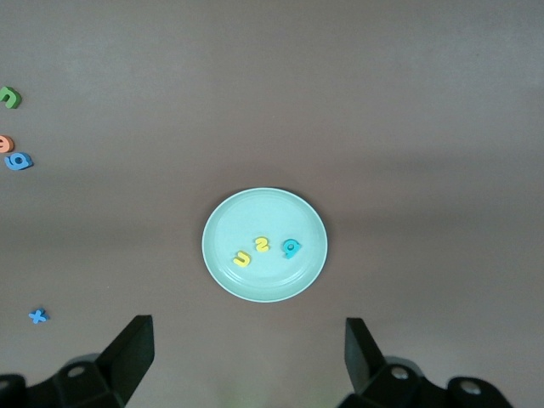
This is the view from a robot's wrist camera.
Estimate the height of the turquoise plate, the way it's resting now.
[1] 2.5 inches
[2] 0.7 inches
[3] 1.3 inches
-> 2
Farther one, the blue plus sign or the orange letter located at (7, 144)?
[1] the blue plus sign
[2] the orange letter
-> 1
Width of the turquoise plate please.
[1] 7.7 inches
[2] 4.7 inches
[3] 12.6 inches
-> 1
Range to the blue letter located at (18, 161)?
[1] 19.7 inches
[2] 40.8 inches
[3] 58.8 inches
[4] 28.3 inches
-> 1
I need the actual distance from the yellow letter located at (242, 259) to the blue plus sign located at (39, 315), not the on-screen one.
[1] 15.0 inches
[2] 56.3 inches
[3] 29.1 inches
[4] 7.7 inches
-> 1
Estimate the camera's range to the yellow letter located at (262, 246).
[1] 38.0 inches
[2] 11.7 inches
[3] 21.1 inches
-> 3
